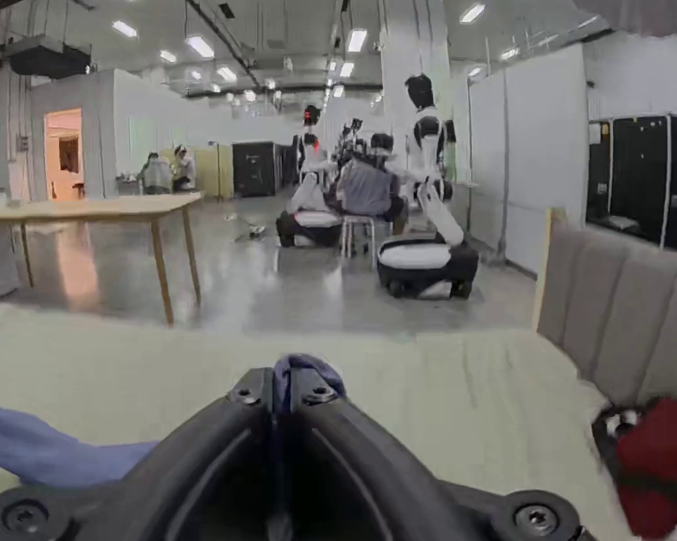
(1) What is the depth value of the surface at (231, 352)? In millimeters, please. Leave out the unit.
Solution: 944
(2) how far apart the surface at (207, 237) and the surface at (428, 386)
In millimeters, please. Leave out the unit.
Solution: 3982
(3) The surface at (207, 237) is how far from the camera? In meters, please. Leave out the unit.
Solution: 4.280
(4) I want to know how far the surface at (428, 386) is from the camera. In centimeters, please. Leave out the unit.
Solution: 81.1
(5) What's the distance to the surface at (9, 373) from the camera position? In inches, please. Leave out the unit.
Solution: 25.9
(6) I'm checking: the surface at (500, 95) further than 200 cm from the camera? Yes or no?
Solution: Yes
